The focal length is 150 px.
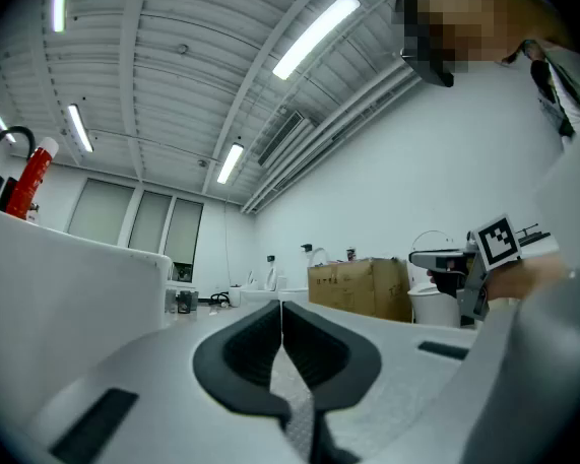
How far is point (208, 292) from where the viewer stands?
10.514ft

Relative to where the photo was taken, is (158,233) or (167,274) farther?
(158,233)

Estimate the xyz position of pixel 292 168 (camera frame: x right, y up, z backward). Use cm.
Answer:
(4.6, 126.0, -287.2)

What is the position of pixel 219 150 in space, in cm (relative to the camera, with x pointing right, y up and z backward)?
(-126.3, 148.3, -242.3)

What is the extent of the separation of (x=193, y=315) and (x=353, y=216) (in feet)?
8.62

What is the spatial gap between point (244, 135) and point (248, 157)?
522mm

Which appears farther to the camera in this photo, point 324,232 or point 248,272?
point 248,272

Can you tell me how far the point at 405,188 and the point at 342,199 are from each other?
0.88 meters

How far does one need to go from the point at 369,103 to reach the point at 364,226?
1.75 metres

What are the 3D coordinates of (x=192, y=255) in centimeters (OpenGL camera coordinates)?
(-234.1, -57.4, -327.2)

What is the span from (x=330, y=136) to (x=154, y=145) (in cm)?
327.1

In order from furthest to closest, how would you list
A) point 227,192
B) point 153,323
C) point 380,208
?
point 227,192 → point 380,208 → point 153,323

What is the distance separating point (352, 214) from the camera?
2005 mm

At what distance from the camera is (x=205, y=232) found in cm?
356.4

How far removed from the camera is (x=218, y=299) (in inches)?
120.95

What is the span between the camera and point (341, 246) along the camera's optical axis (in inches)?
80.26

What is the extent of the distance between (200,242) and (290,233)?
225.7 cm

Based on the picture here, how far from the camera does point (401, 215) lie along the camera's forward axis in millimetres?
1488

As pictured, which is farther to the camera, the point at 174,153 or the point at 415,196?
the point at 174,153

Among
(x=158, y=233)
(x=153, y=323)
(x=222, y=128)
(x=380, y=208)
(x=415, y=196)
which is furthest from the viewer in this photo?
(x=158, y=233)

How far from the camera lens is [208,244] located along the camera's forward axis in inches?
139.19

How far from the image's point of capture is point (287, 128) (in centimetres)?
216.9

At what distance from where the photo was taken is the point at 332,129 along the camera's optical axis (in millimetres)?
2087
